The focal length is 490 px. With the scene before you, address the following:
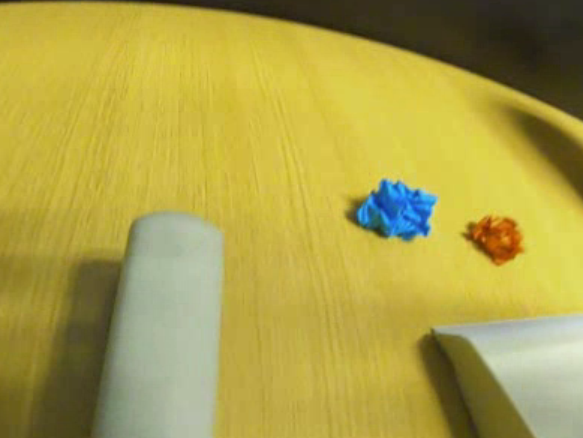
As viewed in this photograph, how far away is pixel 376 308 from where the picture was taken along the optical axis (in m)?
0.245

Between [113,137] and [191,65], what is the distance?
0.457 ft

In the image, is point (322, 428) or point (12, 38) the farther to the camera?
point (12, 38)

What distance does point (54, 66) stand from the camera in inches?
13.32

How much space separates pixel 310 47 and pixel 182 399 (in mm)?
461

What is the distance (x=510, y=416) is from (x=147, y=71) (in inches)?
13.99

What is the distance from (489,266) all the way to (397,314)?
10.3cm

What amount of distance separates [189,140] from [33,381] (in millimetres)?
198

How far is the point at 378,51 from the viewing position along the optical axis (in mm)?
550

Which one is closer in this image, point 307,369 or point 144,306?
point 144,306

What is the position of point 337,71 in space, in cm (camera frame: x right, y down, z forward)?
(5.5, -16.6, 45.8)

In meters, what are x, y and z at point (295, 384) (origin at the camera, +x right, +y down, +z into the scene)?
(0.005, 0.080, 0.197)

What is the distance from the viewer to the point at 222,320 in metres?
0.209

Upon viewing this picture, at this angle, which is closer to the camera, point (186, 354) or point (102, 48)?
point (186, 354)

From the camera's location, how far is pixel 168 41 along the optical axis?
16.36 inches

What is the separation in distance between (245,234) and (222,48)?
26.2 cm

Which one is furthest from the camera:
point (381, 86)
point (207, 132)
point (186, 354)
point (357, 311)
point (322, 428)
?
point (381, 86)

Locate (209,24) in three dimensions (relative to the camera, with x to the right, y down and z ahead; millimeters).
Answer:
(-68, -237, 473)

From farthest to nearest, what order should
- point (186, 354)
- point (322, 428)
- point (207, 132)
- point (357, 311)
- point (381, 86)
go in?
point (381, 86) > point (207, 132) > point (357, 311) > point (322, 428) > point (186, 354)

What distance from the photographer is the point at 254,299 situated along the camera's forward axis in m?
0.223

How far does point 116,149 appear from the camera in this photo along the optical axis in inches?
10.84

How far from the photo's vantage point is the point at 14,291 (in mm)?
183

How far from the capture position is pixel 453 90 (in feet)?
1.755
